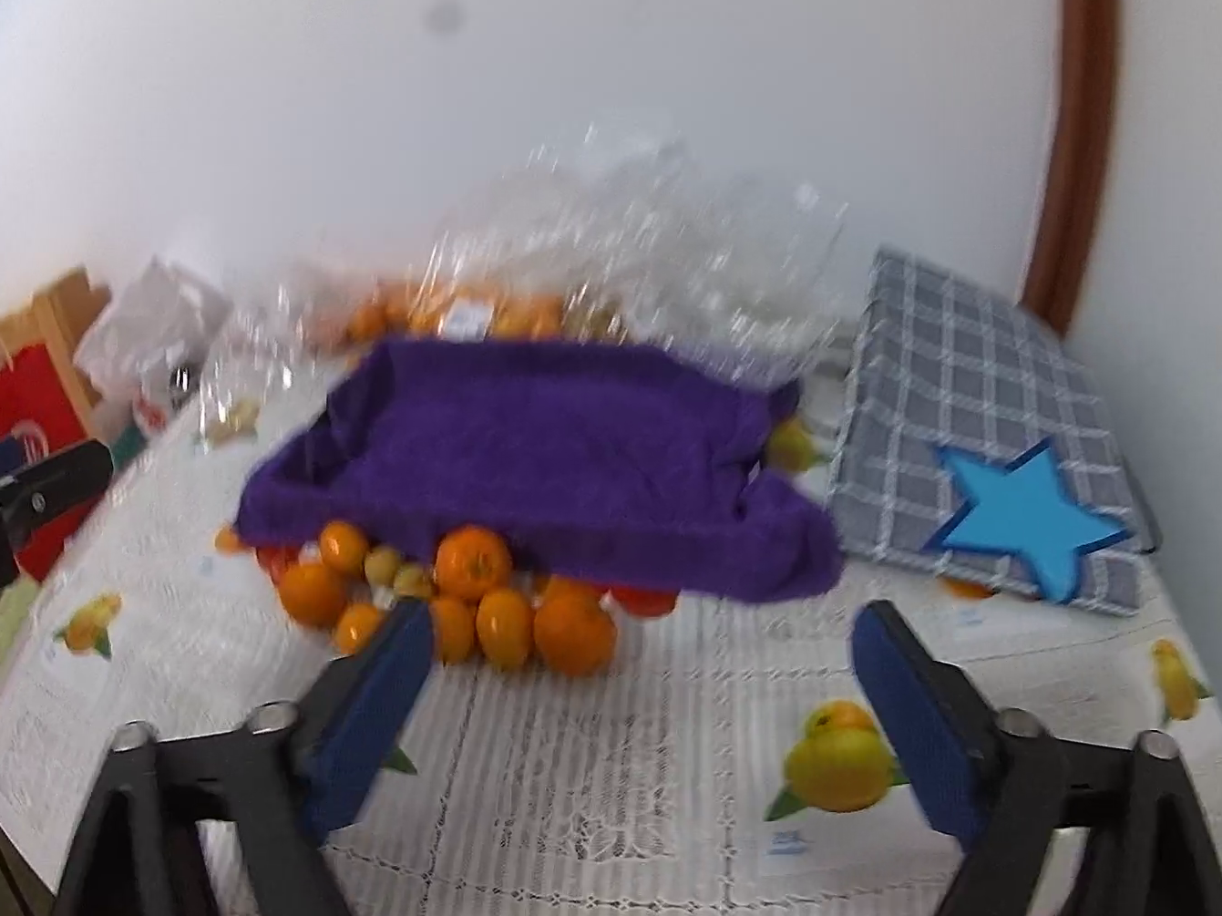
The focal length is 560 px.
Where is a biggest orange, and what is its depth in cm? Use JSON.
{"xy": [473, 560], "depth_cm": 28.0}
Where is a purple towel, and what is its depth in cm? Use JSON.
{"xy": [614, 465], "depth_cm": 38.0}
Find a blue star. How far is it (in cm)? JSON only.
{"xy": [1020, 510], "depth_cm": 31.5}
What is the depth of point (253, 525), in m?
0.320
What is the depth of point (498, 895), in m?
0.172
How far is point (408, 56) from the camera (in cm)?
45.7
